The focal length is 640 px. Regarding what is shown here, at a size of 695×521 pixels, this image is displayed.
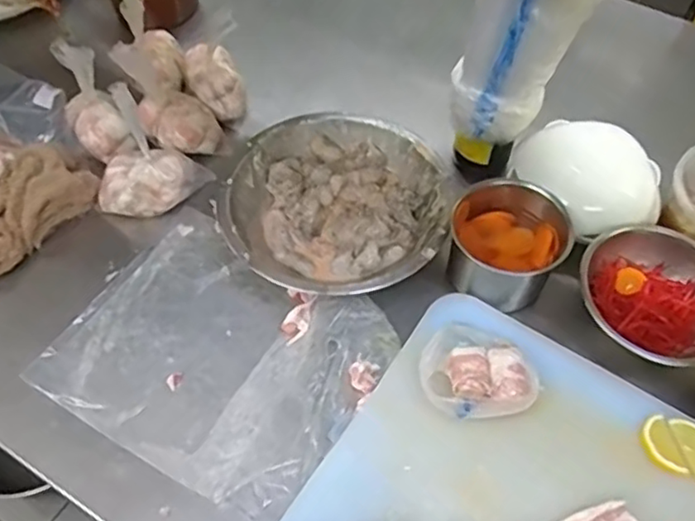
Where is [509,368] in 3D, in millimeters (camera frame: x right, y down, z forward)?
(148, 99, 584)

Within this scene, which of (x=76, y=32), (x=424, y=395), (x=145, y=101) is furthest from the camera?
(x=76, y=32)

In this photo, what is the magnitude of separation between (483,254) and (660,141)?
61.7 centimetres

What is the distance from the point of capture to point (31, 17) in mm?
972

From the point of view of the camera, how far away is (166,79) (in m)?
0.860

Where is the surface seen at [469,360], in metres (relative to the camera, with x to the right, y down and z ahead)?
(0.112, 0.092, 0.584)

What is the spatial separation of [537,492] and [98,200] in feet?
1.867

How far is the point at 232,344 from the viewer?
0.666 meters

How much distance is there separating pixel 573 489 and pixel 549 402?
7.8 centimetres

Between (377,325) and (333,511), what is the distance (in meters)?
0.193

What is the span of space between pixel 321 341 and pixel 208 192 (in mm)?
270

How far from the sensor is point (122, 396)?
0.628 m

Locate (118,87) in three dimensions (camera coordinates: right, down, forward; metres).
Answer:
(-0.238, -0.181, 0.665)

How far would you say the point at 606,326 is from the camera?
25.77 inches

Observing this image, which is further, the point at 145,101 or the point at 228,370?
the point at 145,101

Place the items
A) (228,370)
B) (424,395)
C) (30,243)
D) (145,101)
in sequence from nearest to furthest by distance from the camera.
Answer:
(424,395)
(228,370)
(30,243)
(145,101)

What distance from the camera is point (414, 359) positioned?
59.7 cm

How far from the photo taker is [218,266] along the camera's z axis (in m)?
0.718

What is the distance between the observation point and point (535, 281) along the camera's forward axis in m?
0.668

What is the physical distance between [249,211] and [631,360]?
450 mm

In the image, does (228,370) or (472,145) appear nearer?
(228,370)

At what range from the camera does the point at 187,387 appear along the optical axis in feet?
2.076

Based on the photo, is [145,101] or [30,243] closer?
[30,243]
